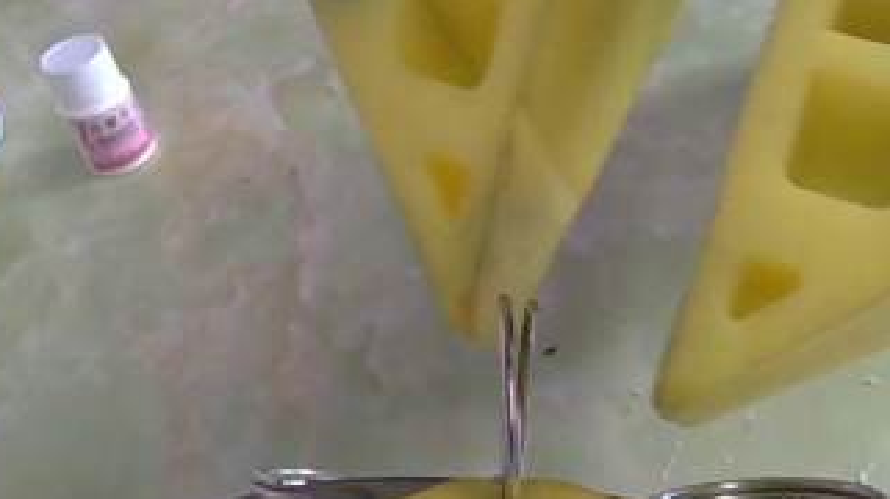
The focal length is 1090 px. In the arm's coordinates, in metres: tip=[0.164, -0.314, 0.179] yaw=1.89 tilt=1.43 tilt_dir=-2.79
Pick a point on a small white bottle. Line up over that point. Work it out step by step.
Small white bottle: at (95, 101)
Spot straight below the gripper: below the picture
Offset right in the picture ≈ -0.188 m
Offset up in the picture ≈ 0.271 m
Picture right, in the arm's axes = (cos(yaw), sin(yaw)) = (cos(1.89), sin(1.89)) = (-0.314, 0.949)
Picture up, in the arm's axes = (-sin(yaw), cos(yaw)) = (-0.949, -0.314)
Move = offset right · picture right + offset up · picture up = -0.188 · (-0.314, 0.949) + 0.271 · (-0.949, -0.314) = (-0.198, -0.264) m
New position = tip + move = (0.164, -0.314) + (-0.198, -0.264) = (-0.034, -0.578) m
Length of the move = √((-0.198)² + (-0.264)²) = 0.330 m
Lined up already (within 0.02 m)? 0.330 ≥ 0.02, so no
